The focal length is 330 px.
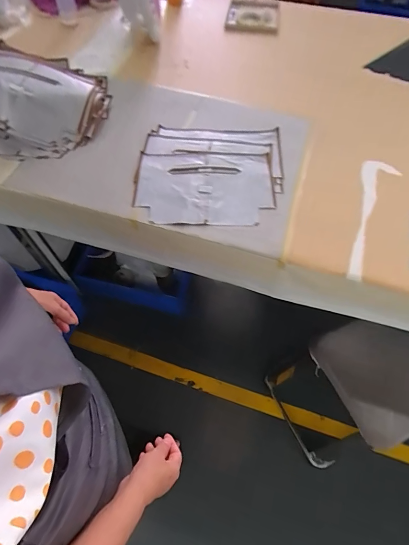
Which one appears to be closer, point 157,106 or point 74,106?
point 74,106

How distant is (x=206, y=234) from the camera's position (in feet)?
2.47

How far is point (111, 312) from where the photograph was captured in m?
1.31

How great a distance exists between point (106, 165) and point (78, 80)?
10.39 inches

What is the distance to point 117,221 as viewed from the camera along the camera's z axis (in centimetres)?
80.1

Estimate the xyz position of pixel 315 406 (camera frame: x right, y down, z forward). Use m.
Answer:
(0.411, 0.495, 1.220)

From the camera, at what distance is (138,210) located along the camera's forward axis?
0.78 m

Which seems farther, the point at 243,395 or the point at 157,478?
the point at 243,395

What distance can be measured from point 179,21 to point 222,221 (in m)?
0.91

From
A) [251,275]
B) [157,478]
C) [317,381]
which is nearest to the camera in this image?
[157,478]

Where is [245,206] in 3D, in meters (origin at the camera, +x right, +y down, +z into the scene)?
(0.097, -0.158, 0.784)

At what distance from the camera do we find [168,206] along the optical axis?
0.79 m

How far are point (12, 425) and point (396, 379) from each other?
841 mm

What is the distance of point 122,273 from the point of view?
1.45m

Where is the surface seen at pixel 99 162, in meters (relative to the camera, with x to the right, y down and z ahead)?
(-0.277, -0.291, 0.871)

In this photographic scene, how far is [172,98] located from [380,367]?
38.01 inches

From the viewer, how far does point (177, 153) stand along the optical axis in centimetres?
87.5

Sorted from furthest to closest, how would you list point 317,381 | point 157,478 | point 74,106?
point 317,381 > point 74,106 > point 157,478

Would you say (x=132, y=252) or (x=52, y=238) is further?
(x=52, y=238)

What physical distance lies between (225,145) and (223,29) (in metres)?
0.51

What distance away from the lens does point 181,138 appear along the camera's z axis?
89.9cm

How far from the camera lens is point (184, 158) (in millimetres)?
864

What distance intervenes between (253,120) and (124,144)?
1.197ft
